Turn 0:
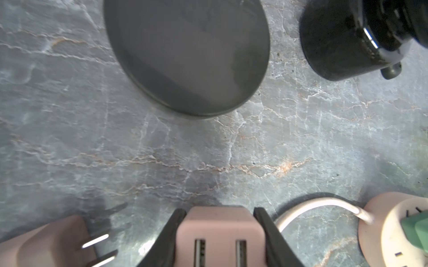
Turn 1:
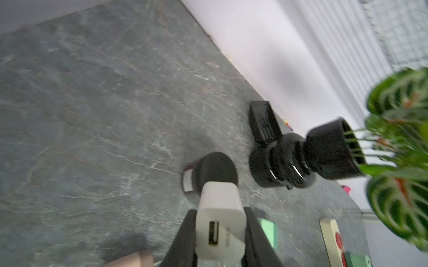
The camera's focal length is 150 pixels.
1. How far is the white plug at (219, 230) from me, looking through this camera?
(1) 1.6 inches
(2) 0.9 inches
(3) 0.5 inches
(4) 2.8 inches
4
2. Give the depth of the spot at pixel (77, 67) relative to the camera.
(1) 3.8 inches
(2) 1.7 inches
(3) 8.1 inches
3
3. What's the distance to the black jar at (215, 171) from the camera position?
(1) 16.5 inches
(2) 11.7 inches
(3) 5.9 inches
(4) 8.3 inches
4
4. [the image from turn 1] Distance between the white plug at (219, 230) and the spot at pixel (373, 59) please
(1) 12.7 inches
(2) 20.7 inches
2
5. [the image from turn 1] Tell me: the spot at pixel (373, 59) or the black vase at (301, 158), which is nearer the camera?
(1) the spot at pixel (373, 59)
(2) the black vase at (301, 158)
2
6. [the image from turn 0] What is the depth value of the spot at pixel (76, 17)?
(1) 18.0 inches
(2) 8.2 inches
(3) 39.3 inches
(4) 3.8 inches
4
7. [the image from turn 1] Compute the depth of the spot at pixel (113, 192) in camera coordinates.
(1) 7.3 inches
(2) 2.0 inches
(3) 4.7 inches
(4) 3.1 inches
1
